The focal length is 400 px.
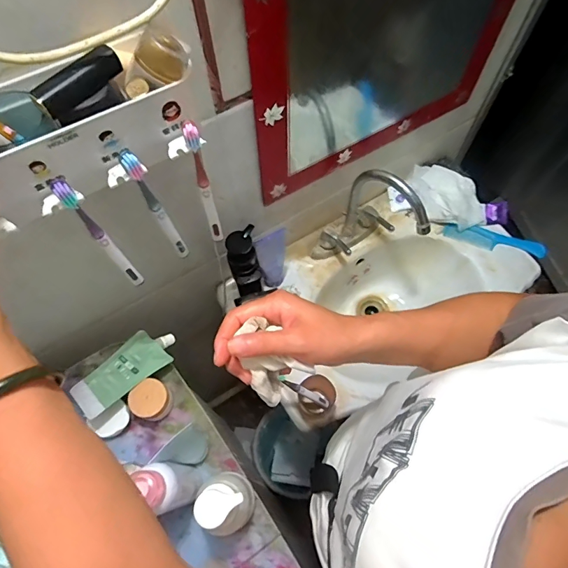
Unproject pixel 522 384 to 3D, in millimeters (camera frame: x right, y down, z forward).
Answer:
(157, 66, 264)

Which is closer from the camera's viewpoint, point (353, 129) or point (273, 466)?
point (353, 129)

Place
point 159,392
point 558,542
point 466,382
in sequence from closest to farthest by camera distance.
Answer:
point 558,542 < point 466,382 < point 159,392

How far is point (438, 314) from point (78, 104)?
376mm

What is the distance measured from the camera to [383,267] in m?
0.938

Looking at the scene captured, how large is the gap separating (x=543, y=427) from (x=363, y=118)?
3.106 feet

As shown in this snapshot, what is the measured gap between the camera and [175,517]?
1.781 feet

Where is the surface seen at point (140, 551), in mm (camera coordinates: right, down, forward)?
(-88, 165, 247)

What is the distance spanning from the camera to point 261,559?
1.736ft

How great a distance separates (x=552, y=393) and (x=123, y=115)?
410mm

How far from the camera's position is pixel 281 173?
2.172ft

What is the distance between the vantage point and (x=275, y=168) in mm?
643

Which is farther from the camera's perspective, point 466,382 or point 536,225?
point 536,225

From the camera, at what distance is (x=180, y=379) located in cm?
63.5

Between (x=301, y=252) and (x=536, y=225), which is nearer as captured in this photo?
(x=301, y=252)

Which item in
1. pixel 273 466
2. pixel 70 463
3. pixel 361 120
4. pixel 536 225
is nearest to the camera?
pixel 70 463

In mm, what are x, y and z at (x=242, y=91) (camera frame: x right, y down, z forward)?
(-51, -235, 491)

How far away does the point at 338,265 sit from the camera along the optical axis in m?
0.859

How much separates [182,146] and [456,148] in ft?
2.585

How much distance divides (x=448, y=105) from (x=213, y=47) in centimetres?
54.0

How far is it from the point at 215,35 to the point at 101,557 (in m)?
0.458

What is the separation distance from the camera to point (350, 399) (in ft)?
2.462

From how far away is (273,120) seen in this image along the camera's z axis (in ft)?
1.806
